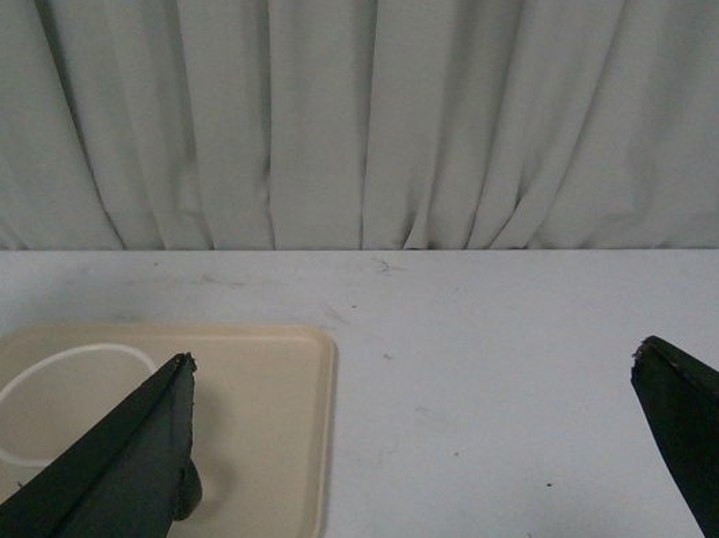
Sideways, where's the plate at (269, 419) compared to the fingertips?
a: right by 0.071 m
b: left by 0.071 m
b
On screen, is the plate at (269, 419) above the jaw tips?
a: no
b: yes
a
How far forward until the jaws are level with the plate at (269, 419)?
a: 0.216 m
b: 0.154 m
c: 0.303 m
a
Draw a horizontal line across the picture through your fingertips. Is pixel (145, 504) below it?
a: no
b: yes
b
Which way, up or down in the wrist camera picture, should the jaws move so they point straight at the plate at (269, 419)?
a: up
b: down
b
